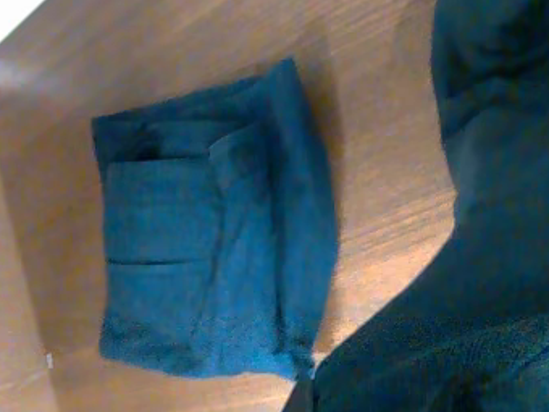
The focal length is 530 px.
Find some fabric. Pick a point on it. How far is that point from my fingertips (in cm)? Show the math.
Where the fingertips would meet: pixel (327, 406), depth ~ 9.5 cm
Fabric: pixel (222, 230), depth ~ 45.0 cm
Forward = object depth - fingertip depth = 45.0 - 9.5 = 35.5 cm
Right of the fingertips ~ -9.4 cm
Down from the fingertips ~ -2.6 cm
Distance = sqrt(forward**2 + right**2 + down**2) = sqrt(35.5**2 + (-9.4)**2 + (-2.6)**2) = 36.8 cm
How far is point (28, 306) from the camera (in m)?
0.681
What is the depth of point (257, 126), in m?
0.442
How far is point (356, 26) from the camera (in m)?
0.430
